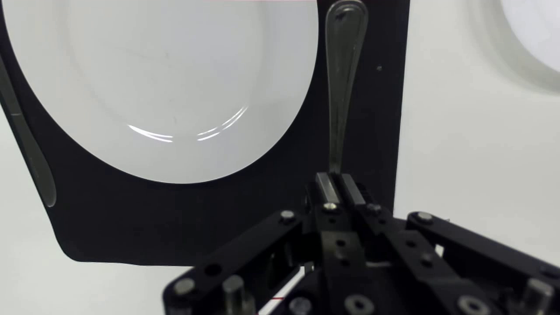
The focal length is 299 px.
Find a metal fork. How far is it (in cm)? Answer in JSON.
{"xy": [342, 65], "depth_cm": 14.9}
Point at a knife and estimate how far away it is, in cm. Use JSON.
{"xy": [27, 144], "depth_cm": 30.4}
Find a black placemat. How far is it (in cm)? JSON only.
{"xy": [175, 223], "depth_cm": 32.0}
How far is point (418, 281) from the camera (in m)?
0.079
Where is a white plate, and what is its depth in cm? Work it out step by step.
Position in the image: (175, 87)
Edges: (33, 91), (306, 91)
Apparent size = 306 - 33 = 273 px
Real size: about 23.2 cm
Depth = focal length * real size / apparent size = 299 * 23.2 / 273 = 25.4 cm
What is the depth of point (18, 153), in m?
0.311
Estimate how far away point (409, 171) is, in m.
0.271
